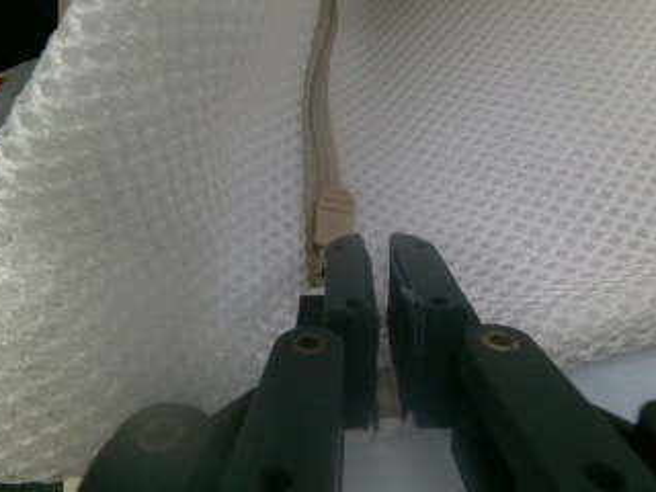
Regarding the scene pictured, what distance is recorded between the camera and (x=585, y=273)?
4.26 inches

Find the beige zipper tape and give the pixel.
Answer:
(318, 132)

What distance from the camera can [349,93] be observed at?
0.168 metres

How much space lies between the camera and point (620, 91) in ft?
0.483

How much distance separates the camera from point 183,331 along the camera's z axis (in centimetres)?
9.8

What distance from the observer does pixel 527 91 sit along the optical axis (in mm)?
158

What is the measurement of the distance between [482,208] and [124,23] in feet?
0.332

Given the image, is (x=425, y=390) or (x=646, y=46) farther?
(x=646, y=46)

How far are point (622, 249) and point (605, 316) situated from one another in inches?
0.99

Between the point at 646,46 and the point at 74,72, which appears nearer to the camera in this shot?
the point at 74,72

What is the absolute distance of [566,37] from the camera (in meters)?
0.165

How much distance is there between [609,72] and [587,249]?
0.264 ft

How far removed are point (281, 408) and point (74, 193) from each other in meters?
0.050

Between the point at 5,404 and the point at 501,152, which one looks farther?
the point at 501,152

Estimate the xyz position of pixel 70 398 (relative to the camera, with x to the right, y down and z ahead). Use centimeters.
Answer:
(-4.8, 2.8, 8.3)

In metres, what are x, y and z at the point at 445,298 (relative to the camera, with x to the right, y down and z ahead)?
(0.021, 0.009, 0.077)

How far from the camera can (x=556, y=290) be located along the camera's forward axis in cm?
10.6

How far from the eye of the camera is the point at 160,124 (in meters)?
0.083
